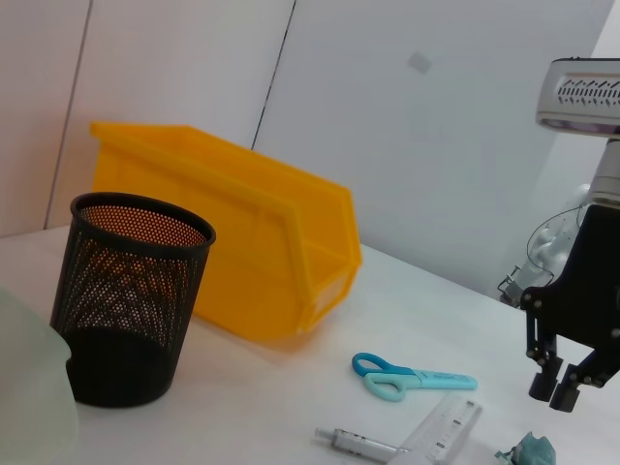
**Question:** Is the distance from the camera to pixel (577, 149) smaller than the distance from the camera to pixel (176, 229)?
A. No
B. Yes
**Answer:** A

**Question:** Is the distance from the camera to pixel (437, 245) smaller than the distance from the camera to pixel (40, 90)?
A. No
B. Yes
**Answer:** A

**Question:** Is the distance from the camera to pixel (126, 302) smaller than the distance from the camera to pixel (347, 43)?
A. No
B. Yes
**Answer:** B

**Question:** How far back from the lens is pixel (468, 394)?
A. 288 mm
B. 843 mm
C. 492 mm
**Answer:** C

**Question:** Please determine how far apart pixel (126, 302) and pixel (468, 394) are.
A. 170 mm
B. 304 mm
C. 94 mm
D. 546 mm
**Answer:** B

